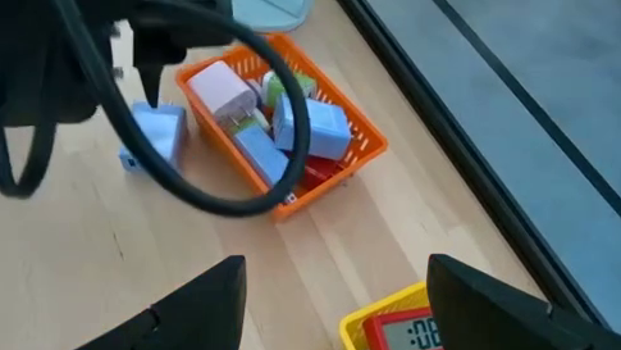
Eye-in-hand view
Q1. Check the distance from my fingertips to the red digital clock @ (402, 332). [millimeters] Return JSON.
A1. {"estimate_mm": 187}

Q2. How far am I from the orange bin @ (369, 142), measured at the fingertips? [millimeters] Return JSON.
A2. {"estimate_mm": 253}

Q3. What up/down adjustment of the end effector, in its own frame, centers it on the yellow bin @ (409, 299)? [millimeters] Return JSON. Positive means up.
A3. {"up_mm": -109}

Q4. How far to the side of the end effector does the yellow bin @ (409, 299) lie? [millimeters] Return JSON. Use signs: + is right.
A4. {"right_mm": 63}

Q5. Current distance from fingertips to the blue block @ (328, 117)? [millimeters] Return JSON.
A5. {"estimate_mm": 240}

